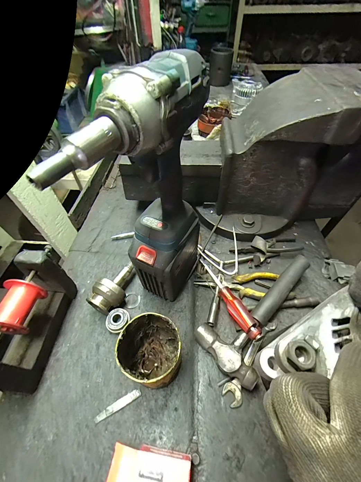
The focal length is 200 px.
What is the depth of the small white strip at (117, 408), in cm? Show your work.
Edge pixels: (94, 421), (140, 391)
Physical size parallel to the image plane ≈ 7.8 cm
Apparent size = √((140 − 94)² + (421 − 391)²) = 55 px
Depth = focal length × physical size / apparent size = 200 × 7.8 / 55 = 28.4 cm
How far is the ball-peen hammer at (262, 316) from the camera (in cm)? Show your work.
Edge pixels: (302, 255), (243, 388)
Physical size parallel to the image plane ≈ 24.7 cm
Apparent size = √((302 − 243)² + (388 − 255)²) = 145 px
Depth = focal length × physical size / apparent size = 200 × 24.7 / 145 = 34.1 cm
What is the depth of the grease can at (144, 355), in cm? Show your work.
Edge pixels: (149, 312), (149, 388)
Physical size parallel to the image plane ≈ 10.5 cm
Apparent size = 388 − 312 = 76 px
Depth = focal length × physical size / apparent size = 200 × 10.5 / 76 = 27.6 cm
